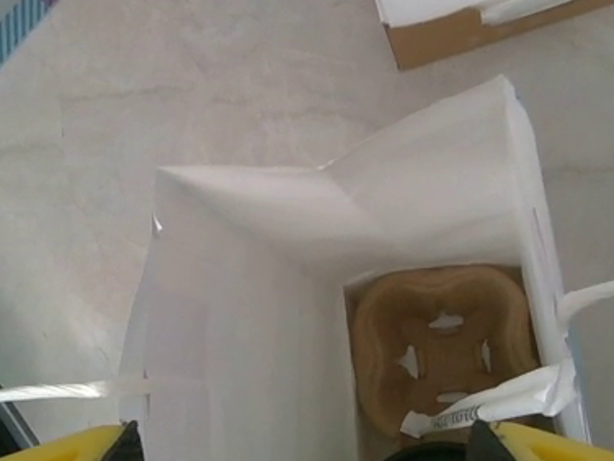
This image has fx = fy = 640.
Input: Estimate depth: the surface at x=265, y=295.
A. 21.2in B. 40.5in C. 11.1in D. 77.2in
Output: C
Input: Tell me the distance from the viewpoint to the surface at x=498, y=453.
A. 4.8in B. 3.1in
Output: B
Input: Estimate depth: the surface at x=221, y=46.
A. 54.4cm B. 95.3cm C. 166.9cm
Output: A
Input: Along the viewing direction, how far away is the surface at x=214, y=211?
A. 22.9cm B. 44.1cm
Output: A
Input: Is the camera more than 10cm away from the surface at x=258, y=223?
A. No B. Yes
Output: B
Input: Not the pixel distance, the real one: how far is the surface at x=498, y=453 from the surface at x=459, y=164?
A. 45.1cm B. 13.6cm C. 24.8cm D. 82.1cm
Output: B
